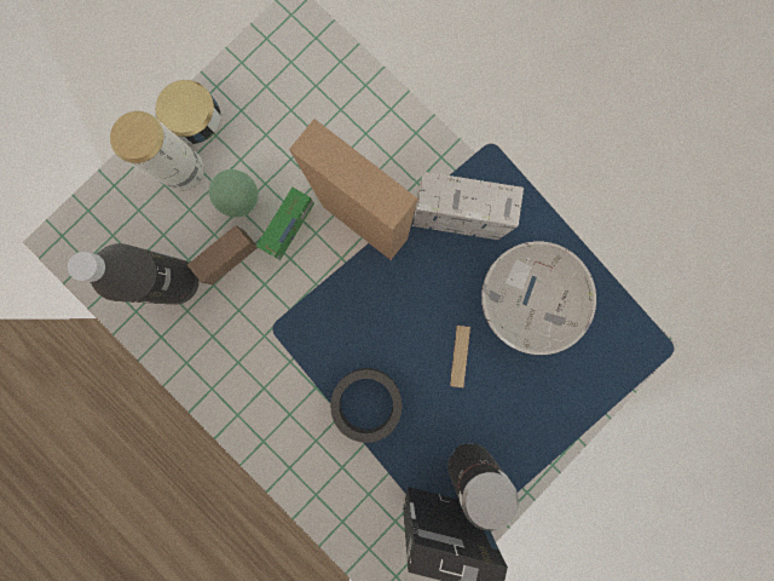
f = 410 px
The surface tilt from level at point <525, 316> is 0°.
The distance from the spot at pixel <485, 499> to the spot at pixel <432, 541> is 0.076 m.
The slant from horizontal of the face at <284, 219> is 0°.
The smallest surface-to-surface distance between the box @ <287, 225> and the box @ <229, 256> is 0.008 m.
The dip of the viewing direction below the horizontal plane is 86°.
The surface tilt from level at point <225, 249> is 0°.
